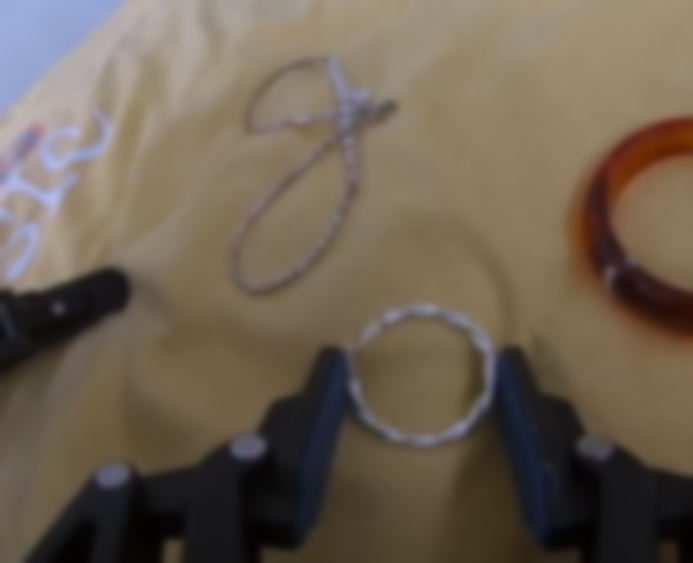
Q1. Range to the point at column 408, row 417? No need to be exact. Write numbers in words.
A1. eleven centimetres

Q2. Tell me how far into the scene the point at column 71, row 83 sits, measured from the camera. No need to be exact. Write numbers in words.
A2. forty-one centimetres

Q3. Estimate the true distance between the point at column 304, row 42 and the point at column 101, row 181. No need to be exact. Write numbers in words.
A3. fourteen centimetres

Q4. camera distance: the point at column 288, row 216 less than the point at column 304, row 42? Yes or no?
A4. yes

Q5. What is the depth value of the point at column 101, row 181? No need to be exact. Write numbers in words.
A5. twenty-four centimetres

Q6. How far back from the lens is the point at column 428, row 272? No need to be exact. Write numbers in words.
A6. thirteen centimetres

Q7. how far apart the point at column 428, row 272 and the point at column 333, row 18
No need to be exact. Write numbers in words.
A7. nineteen centimetres

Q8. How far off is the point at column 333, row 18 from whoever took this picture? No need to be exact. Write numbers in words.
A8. twenty-four centimetres

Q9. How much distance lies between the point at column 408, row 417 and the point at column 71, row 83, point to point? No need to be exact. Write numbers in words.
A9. fifty centimetres

